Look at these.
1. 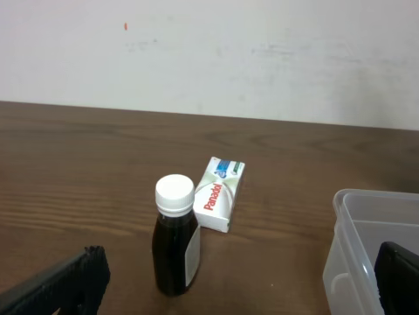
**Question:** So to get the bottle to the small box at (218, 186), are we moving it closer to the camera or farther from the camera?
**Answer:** farther

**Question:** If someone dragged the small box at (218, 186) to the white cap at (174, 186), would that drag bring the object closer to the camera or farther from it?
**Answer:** closer

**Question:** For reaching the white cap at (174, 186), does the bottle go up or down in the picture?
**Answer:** up

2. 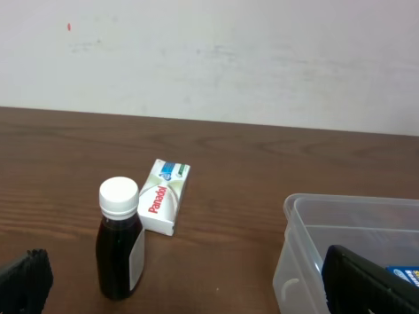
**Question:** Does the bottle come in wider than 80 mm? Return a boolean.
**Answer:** false

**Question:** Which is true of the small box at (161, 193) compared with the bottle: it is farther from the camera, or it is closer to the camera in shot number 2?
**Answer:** farther

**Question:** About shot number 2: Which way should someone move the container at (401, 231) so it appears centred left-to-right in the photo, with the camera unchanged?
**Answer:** left

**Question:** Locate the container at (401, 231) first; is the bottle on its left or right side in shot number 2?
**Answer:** left

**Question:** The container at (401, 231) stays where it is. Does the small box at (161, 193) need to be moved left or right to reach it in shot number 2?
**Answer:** right

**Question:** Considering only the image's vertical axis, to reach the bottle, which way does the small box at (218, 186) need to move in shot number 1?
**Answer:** down

